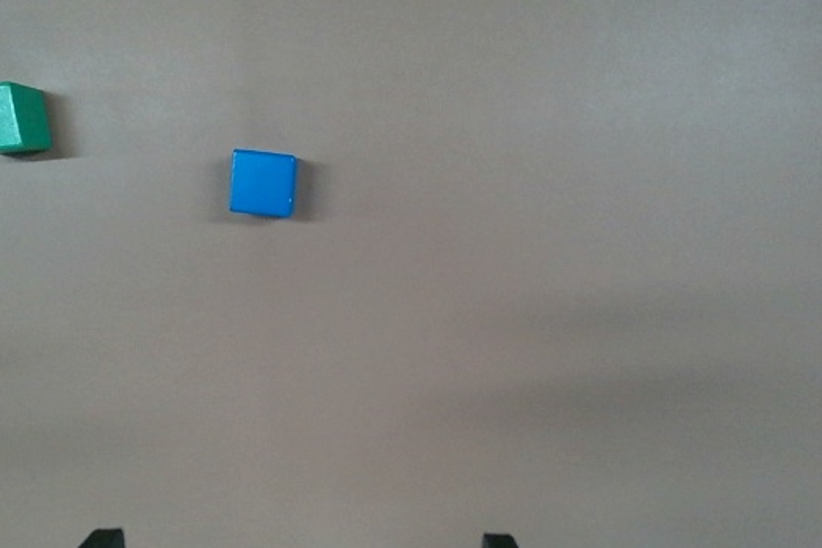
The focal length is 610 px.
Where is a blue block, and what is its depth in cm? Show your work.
Position in the image: (263, 177)
Edges: (260, 216), (265, 151)
Apparent size = √((265 − 260)² + (216 − 151)²) = 65 px
True size ≈ 5.0 cm
Depth = focal length × true size ÷ apparent size = 610 × 5.0 ÷ 65 = 46.9 cm
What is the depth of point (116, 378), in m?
0.573
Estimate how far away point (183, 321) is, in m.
0.560
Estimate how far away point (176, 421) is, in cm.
58.3
